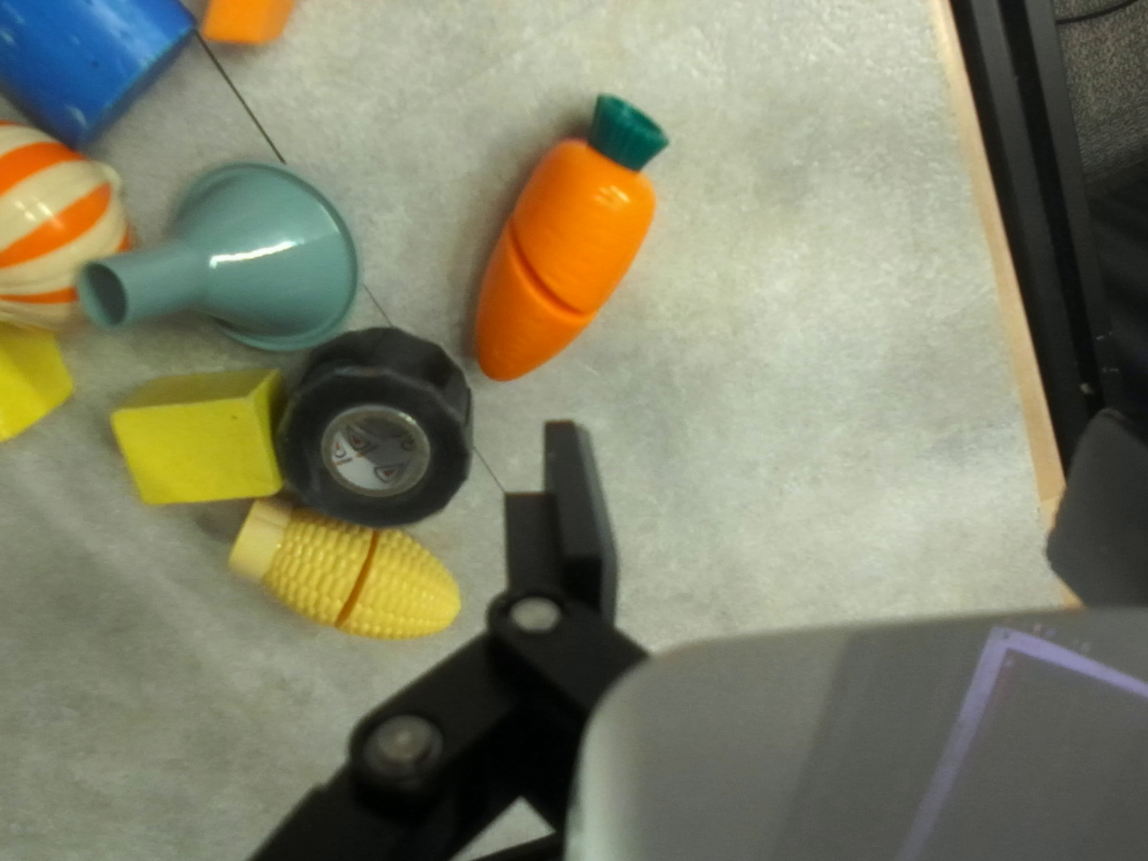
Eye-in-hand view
Compute the real length of the orange carrot. Reply in plain English.
Probably 3.2 in.
is the black wheel thinner than 1.4 in across
No
What width must the gripper clear to close on the orange carrot? Reply in plain English.
About 1.3 in, judging by the image.
Could you work out the distance between the corn at (347,573) and the orange carrot at (568,257)? Reply in plain English.
Looks like 4.8 in.
